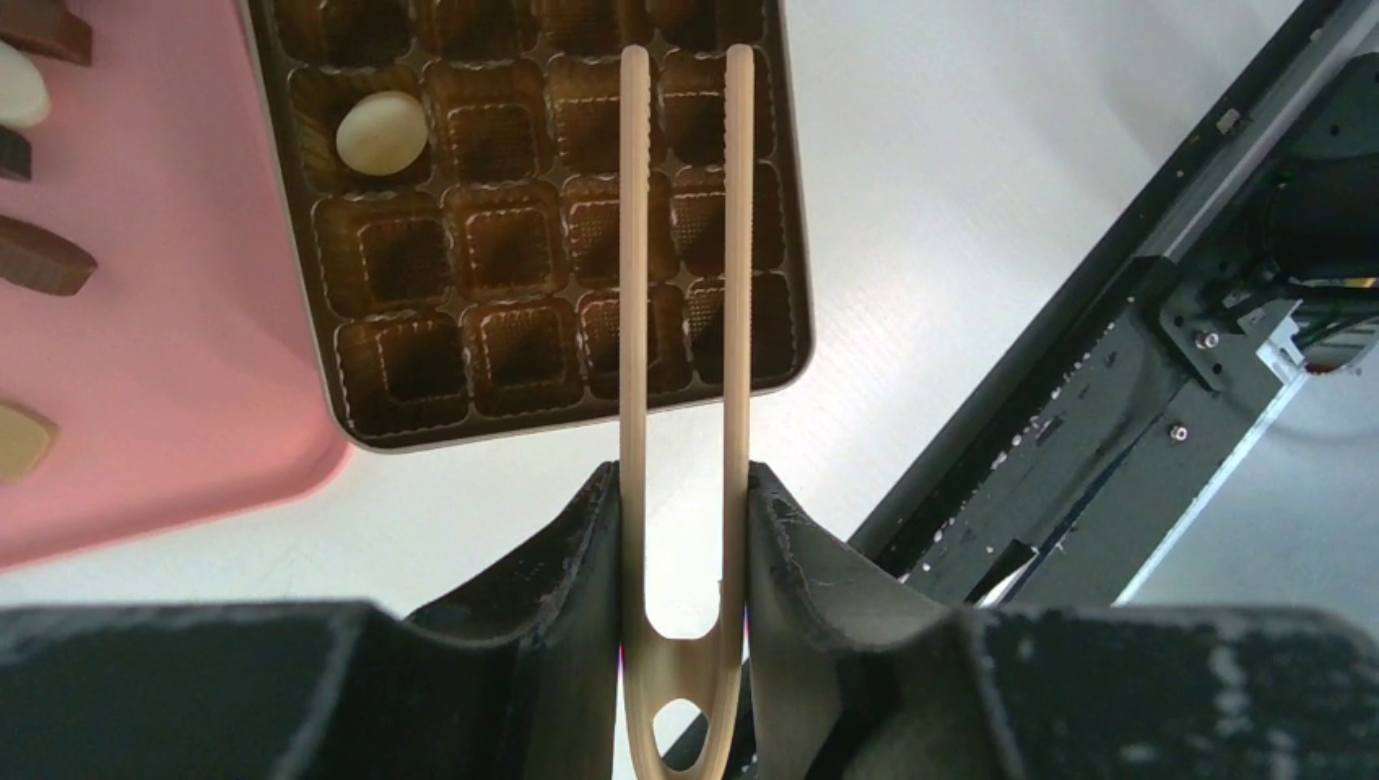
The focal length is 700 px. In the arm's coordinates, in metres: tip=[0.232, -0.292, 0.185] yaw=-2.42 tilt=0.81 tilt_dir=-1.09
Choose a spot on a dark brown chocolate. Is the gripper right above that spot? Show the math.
Dark brown chocolate: at (44, 264)
Going straight down, the gripper lands at: (614, 407)
Gap right in the picture ≈ -0.196 m
Gap up in the picture ≈ 0.055 m
Picture right, in the arm's axes = (cos(yaw), sin(yaw)) = (cos(-2.42), sin(-2.42)) = (-0.751, -0.661)
Picture up, in the arm's axes = (-sin(yaw), cos(yaw)) = (0.661, -0.751)
Move = gap right * picture right + gap up * picture up = -0.196 * (-0.751, -0.661) + 0.055 * (0.661, -0.751) = (0.184, 0.088) m
New position = tip + move = (0.232, -0.292) + (0.184, 0.088) = (0.416, -0.204) m
Length of the move = sqrt(0.184^2 + 0.088^2) = 0.204 m
Lined up (within 0.02 m)? 0.204 >= 0.02, so no
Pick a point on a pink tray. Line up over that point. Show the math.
Pink tray: at (165, 361)
Going straight down, the gripper lands at: (614, 407)
Gap right in the picture ≈ -0.173 m
Gap up in the picture ≈ 0.019 m
Picture right, in the arm's axes = (cos(yaw), sin(yaw)) = (cos(-2.42), sin(-2.42)) = (-0.751, -0.661)
Picture up, in the arm's axes = (-sin(yaw), cos(yaw)) = (0.661, -0.751)
Move = gap right * picture right + gap up * picture up = -0.173 * (-0.751, -0.661) + 0.019 * (0.661, -0.751) = (0.142, 0.100) m
New position = tip + move = (0.232, -0.292) + (0.142, 0.100) = (0.374, -0.192) m
Length of the move = sqrt(0.142^2 + 0.100^2) = 0.174 m
Lined up before the move (within 0.02 m)? 0.174 >= 0.02, so no
